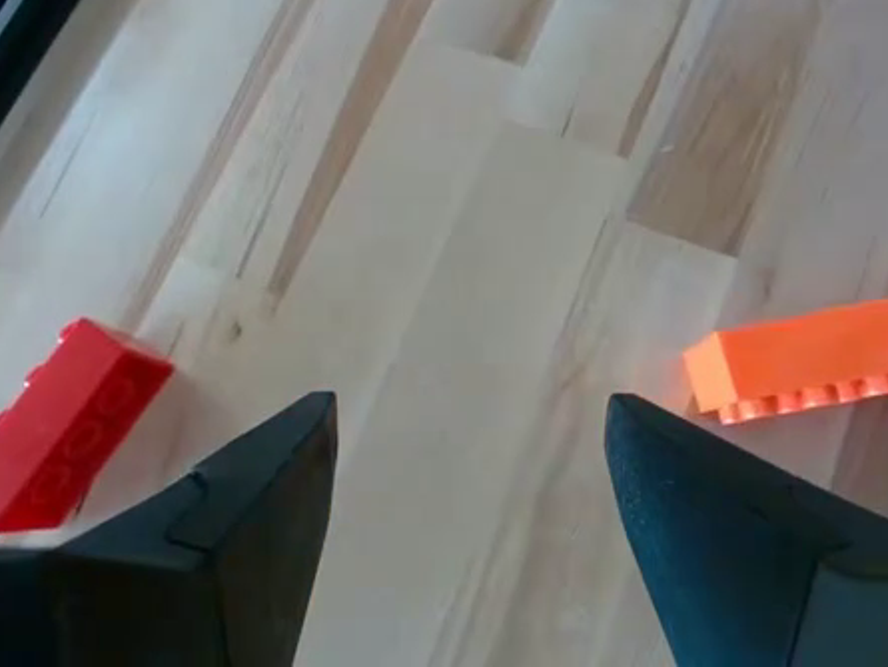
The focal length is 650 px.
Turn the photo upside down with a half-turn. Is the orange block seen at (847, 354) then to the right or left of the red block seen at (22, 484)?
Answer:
left
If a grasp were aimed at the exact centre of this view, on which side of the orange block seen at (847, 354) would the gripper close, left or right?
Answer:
left
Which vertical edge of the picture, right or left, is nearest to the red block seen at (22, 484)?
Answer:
left
